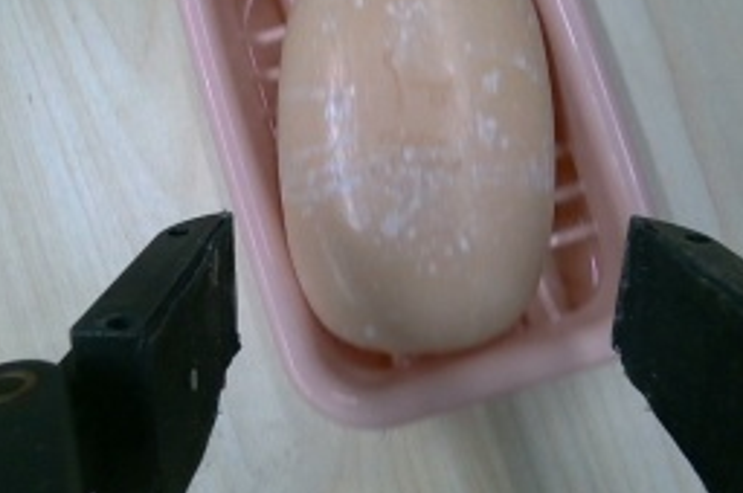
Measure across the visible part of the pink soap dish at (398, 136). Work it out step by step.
True span ~ 8.5 cm
Edges: (229, 187), (604, 75)
Apparent span = sqrt((604 - 229)**2 + (187 - 75)**2) = 391 px
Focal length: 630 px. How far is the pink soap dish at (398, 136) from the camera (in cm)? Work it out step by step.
Depth = focal length * true span / apparent span = 630 * 8.5 / 391 = 13.7 cm
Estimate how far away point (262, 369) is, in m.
0.167
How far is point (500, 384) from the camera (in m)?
0.132
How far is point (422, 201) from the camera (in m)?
0.122
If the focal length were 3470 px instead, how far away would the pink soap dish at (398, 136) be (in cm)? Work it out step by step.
Depth = focal length * true span / apparent span = 3470 * 8.5 / 391 = 75.4 cm
